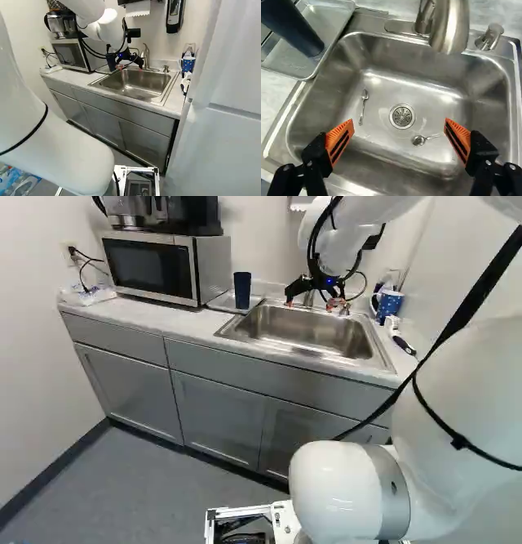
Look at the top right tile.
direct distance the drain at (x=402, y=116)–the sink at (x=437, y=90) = 19.1 cm
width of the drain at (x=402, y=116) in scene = 10.6 cm
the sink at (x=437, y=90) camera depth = 52.0 cm
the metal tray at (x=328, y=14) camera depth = 42.9 cm
